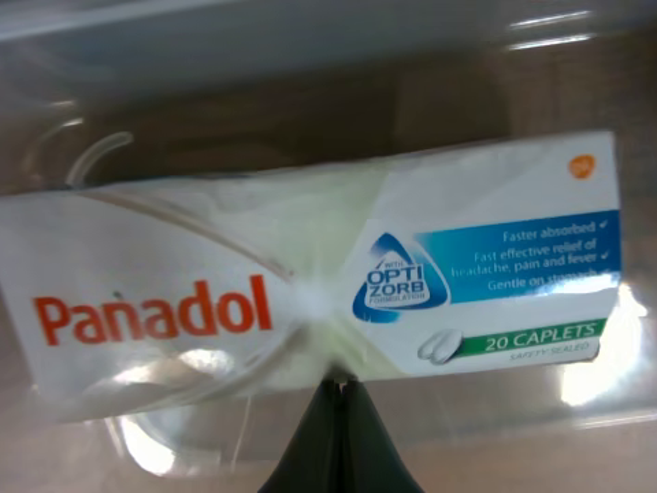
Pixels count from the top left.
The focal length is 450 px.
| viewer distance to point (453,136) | 11cm |
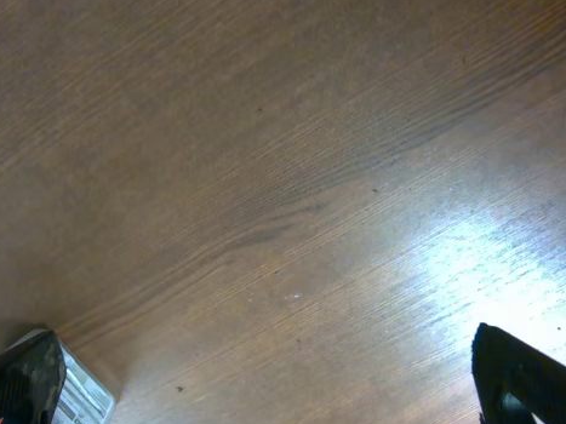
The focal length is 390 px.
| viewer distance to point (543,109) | 34cm |
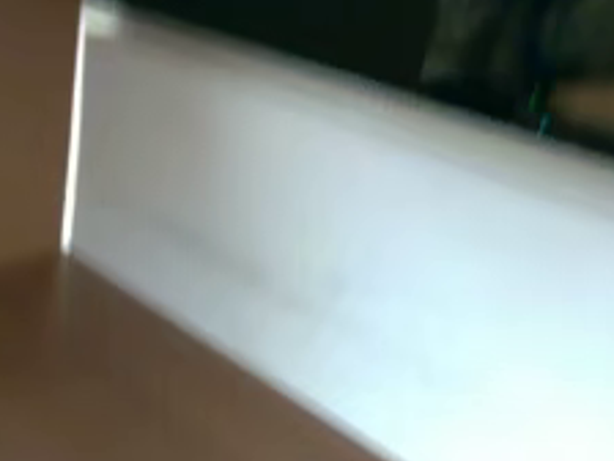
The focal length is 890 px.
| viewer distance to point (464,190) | 97cm |
